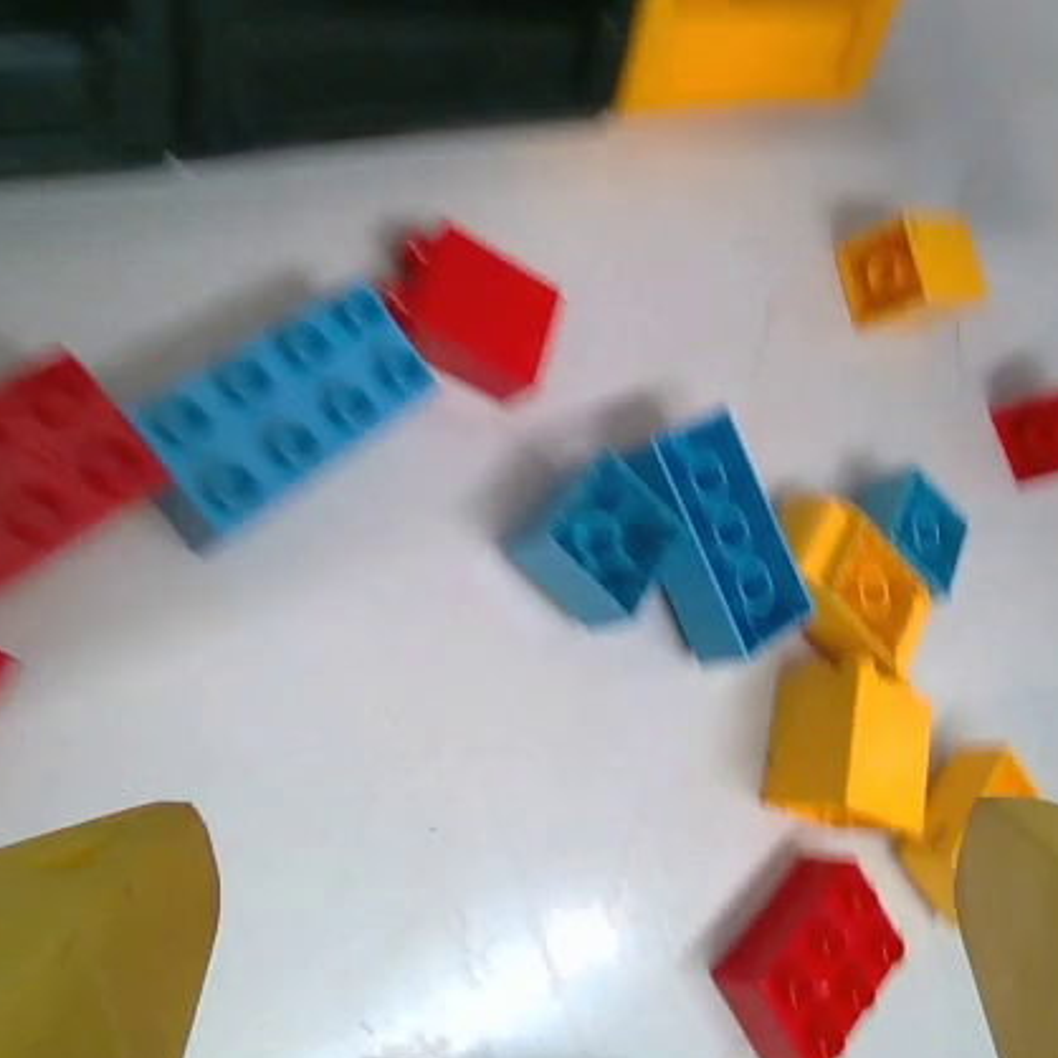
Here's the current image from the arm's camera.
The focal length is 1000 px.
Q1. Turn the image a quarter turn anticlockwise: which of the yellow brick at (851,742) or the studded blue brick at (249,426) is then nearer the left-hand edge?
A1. The studded blue brick.

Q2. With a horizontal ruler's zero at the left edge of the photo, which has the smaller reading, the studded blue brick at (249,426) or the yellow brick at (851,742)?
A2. The studded blue brick.

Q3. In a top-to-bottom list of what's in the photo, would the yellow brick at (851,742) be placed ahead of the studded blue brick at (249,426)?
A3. No.

